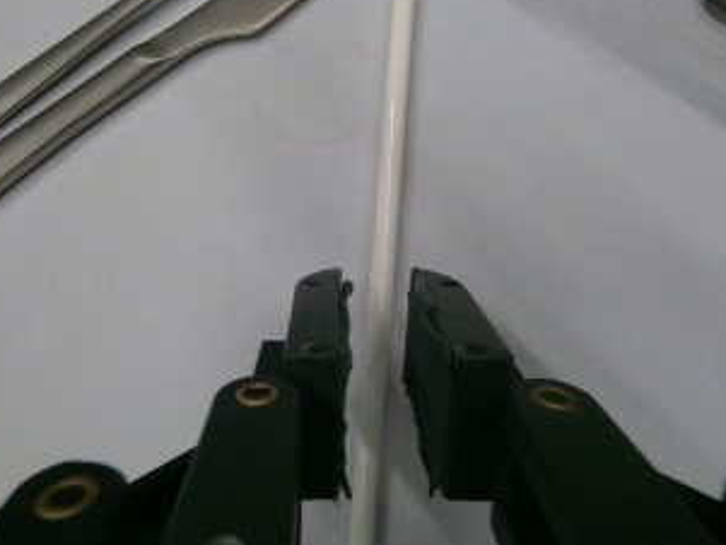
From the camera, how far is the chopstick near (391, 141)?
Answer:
The z-distance from the camera to the chopstick near (391, 141) is 14.2cm.
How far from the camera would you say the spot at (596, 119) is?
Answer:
From the look of it, the spot at (596, 119) is 14.5cm from the camera.
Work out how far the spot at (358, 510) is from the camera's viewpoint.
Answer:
The scene depth at the spot at (358, 510) is 10.7cm.
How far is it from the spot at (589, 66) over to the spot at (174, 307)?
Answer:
The spot at (174, 307) lies at a distance from the spot at (589, 66) of about 13.1cm.
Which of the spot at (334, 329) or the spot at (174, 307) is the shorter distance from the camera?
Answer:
In the comparison between the spot at (334, 329) and the spot at (174, 307), the closer to the camera is the spot at (334, 329).
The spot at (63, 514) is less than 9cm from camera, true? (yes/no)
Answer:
yes
